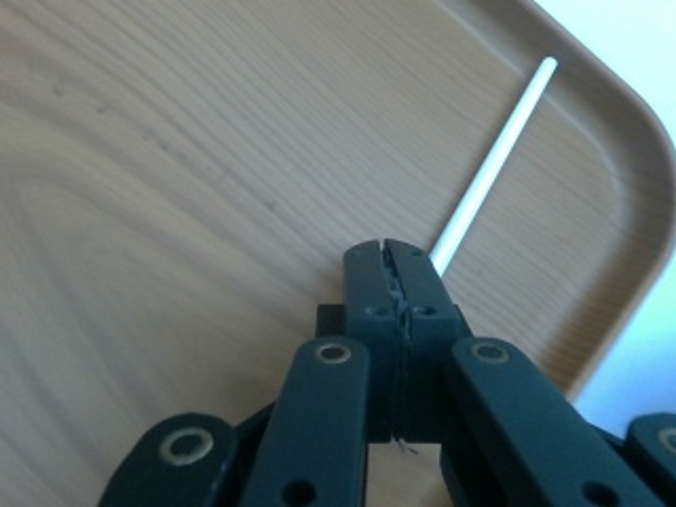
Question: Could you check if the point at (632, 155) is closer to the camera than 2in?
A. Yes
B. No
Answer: B

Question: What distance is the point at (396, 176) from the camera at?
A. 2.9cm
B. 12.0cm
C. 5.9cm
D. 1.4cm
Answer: B

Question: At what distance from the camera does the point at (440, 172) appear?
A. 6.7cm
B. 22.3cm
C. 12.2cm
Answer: C

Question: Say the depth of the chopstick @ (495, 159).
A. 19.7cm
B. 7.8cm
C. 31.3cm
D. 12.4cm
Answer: D

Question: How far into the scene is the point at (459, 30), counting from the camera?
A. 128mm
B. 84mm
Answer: A

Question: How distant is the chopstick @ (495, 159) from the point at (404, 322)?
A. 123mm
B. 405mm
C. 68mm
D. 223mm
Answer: C

